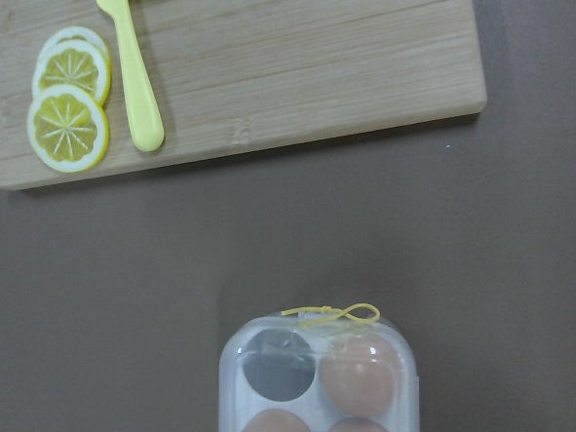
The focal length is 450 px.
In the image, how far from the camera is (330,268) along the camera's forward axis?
0.28 meters

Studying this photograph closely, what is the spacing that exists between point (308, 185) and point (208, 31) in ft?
0.39

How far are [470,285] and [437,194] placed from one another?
2.24 inches

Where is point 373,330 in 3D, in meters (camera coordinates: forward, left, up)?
(0.240, -0.045, -0.060)

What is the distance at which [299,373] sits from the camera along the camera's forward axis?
0.844 ft

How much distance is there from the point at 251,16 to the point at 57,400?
300 mm

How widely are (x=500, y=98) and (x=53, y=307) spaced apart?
333mm

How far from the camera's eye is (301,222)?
291 millimetres

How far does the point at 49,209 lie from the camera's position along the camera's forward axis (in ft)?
1.09

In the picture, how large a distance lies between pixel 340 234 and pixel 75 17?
0.24 metres

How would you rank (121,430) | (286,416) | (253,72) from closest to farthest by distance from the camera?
(286,416) < (253,72) < (121,430)

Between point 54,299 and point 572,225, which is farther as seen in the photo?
point 54,299

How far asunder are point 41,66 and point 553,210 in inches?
13.44

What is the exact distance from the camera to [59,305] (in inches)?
12.86

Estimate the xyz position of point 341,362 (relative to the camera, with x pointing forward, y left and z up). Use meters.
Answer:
(0.225, -0.027, -0.073)

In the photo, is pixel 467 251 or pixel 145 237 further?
pixel 145 237

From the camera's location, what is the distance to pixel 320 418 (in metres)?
0.25

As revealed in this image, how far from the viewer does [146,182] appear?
0.32 meters

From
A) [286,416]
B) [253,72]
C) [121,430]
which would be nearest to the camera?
[286,416]

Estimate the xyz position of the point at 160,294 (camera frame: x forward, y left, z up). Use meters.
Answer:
(0.310, 0.088, -0.054)

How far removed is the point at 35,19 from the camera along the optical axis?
0.32m

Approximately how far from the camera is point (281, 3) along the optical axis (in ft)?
0.93

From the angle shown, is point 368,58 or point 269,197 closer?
point 368,58
